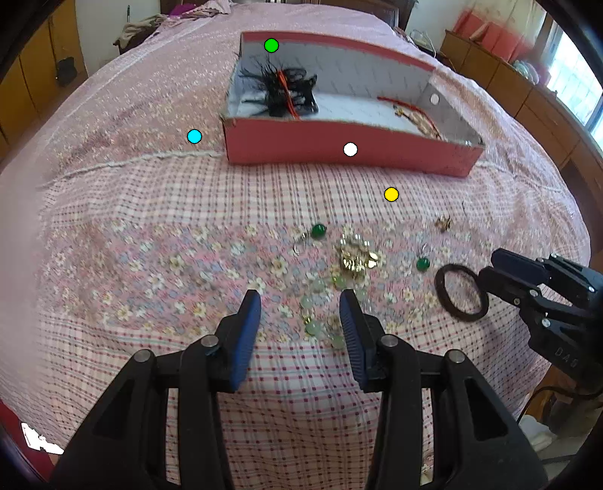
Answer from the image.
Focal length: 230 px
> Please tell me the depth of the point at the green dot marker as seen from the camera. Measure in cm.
about 20.4 cm
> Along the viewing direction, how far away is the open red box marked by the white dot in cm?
about 17.5 cm
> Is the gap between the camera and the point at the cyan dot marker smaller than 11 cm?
no
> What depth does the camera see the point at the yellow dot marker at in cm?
about 18.0 cm
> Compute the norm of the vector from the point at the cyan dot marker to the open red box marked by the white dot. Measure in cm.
about 14.8 cm
